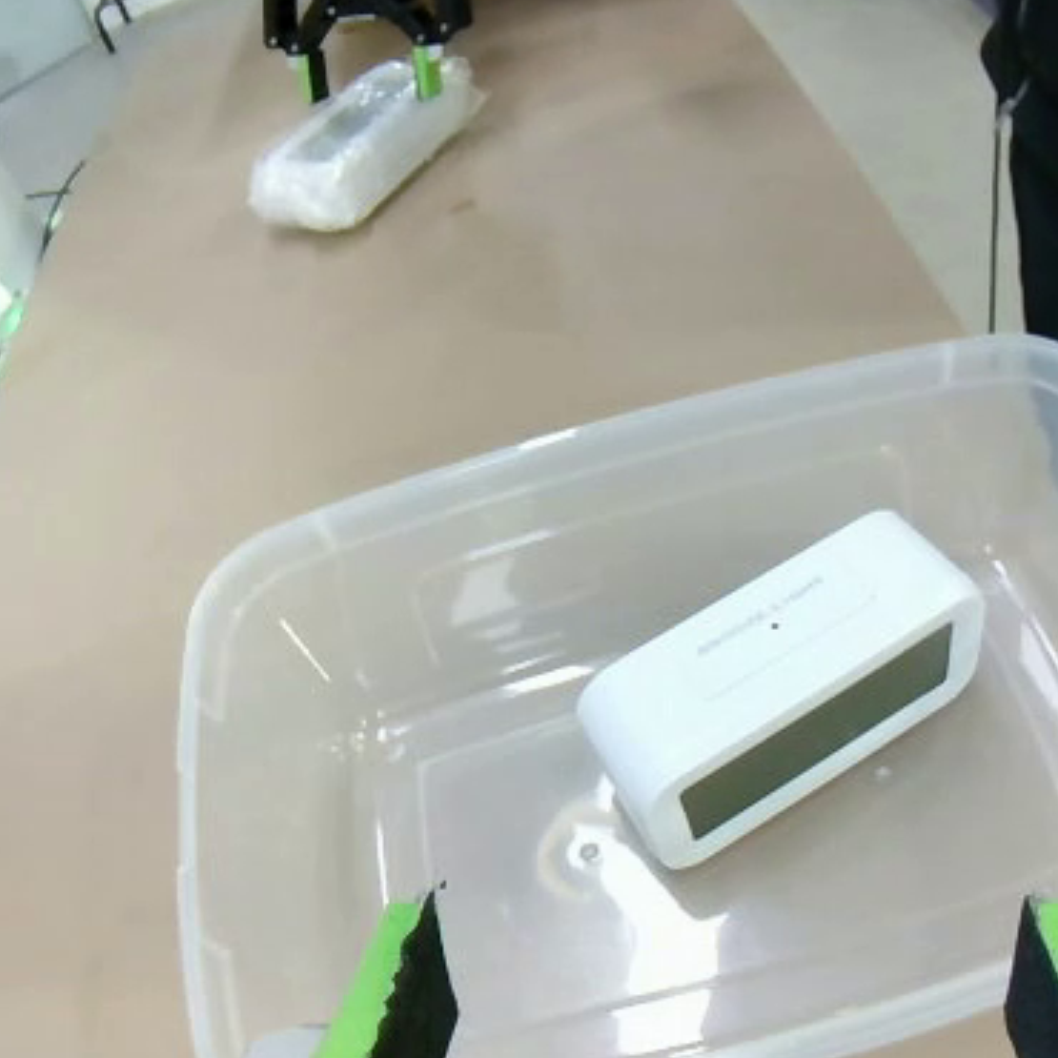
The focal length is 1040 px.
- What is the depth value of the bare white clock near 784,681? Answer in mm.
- roughly 319 mm
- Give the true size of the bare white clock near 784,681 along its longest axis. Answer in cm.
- roughly 13.3 cm
